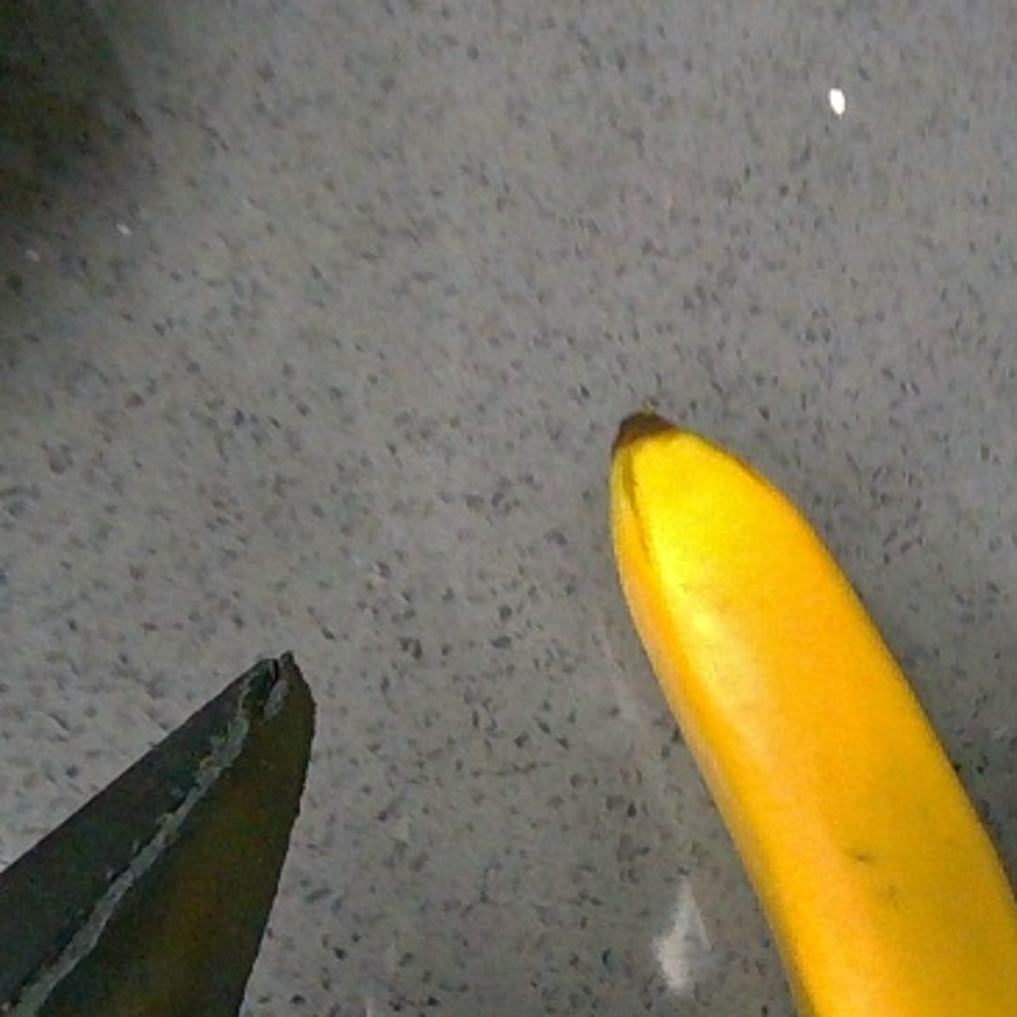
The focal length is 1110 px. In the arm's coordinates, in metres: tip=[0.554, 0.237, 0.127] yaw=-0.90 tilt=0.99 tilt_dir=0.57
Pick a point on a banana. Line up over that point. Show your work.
Banana: pixel (815, 754)
Where the gripper would land: (589, 808)
Gap right in the picture: about 0.027 m
Gap up in the picture: about 0.004 m
Picture right, in the arm's axes = (cos(yaw), sin(yaw)) = (cos(-0.90), sin(-0.90)) = (0.622, -0.783)
Picture up, in the arm's axes = (-sin(yaw), cos(yaw)) = (0.783, 0.622)
Move = gap right * picture right + gap up * picture up = 0.027 * (0.622, -0.783) + 0.004 * (0.783, 0.622) = (0.020, -0.019) m
Goal = tip + move = (0.554, 0.237) + (0.020, -0.019) = (0.574, 0.218) m
Length of the move = sqrt(0.020^2 + (-0.019)^2) = 0.028 m
Lined up to begin with (within 0.02 m)? 0.028 >= 0.02, so no
